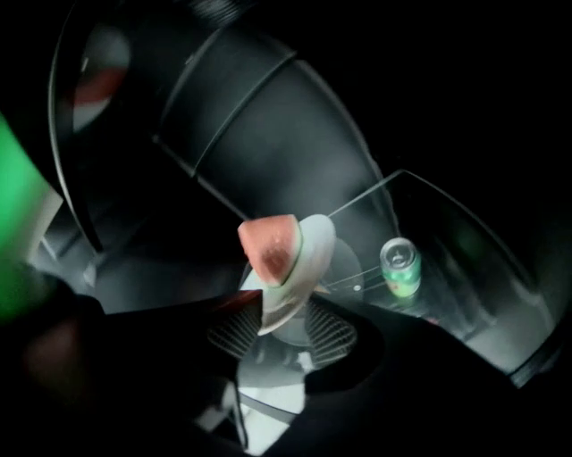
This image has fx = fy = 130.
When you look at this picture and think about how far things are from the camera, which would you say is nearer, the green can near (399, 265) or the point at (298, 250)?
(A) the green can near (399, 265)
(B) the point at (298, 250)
B
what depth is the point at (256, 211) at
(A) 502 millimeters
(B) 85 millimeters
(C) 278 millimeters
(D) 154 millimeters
C
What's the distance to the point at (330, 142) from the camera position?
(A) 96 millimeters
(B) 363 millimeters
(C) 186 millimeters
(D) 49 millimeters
C
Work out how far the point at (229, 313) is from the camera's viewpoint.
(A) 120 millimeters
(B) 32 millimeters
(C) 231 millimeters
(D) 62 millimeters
D
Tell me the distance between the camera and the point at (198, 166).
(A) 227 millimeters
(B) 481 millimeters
A
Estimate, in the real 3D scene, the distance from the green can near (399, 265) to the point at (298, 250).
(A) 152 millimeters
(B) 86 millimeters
A
